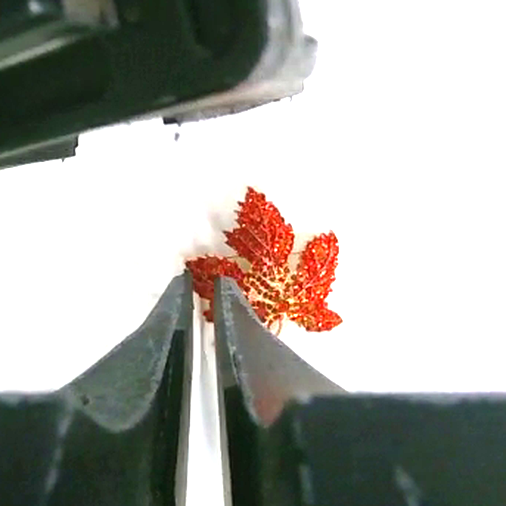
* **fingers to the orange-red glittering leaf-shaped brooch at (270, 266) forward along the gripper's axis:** 1.6 cm
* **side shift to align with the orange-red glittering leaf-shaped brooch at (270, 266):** right: 1.9 cm
